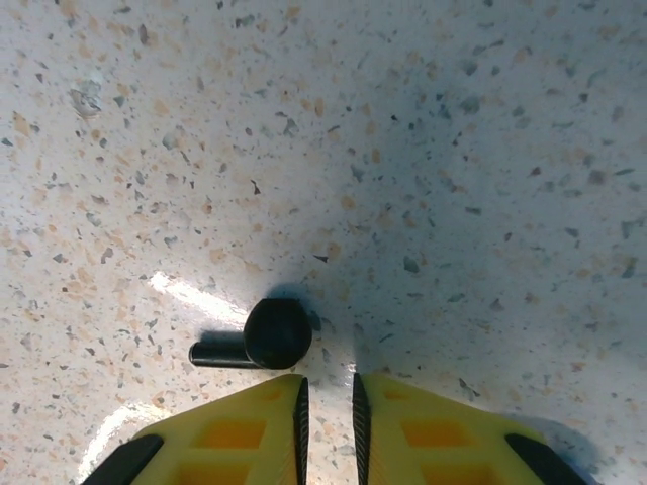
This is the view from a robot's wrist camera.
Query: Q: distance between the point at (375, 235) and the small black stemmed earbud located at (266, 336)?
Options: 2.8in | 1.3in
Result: 1.3in
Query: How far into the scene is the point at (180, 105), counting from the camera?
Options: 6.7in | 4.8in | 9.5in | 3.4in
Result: 3.4in
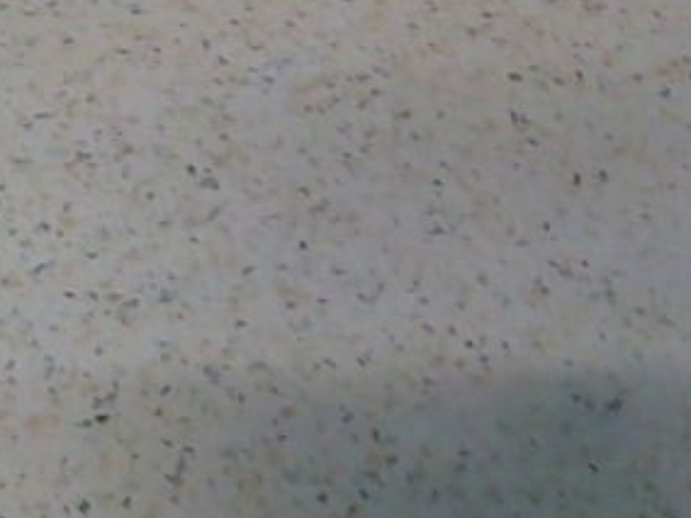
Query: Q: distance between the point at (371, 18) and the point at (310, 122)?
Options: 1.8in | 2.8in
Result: 1.8in
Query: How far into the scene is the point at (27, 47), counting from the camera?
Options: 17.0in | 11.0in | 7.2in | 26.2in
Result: 11.0in
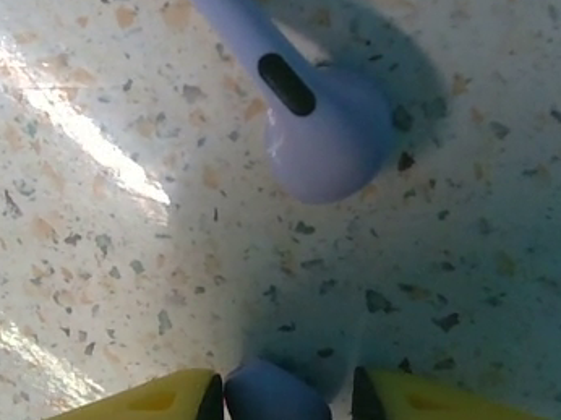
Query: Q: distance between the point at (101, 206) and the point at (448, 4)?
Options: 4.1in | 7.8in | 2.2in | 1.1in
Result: 2.2in
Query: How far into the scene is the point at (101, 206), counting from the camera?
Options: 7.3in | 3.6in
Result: 3.6in
